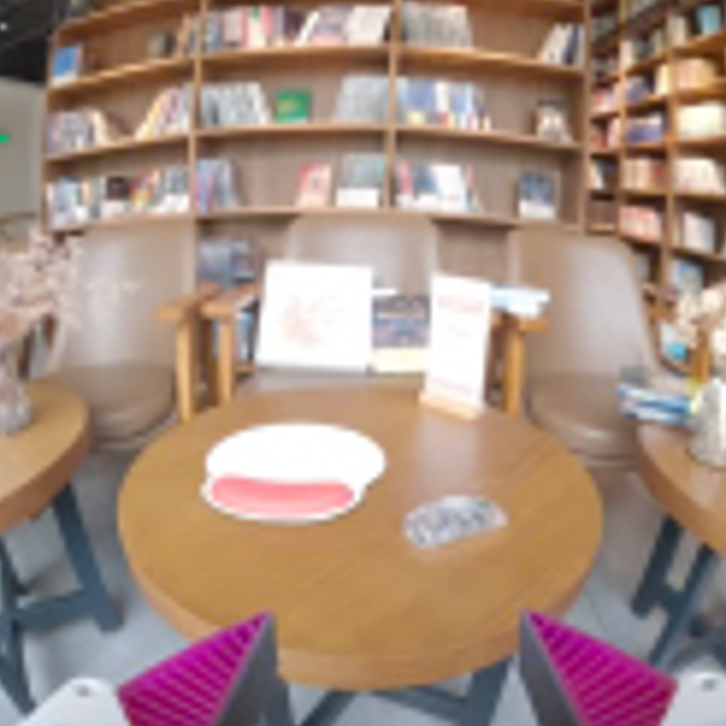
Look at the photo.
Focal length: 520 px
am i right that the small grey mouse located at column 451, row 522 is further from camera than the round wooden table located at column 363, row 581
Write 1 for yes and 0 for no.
1

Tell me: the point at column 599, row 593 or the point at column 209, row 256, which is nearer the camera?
the point at column 599, row 593

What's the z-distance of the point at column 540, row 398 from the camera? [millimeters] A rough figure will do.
about 1192 mm

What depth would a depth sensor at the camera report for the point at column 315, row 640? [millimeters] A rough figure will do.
about 382 mm

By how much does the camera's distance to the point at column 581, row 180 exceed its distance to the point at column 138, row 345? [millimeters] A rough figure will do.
about 728 mm

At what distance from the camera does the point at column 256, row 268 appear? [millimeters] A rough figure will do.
about 2521 mm

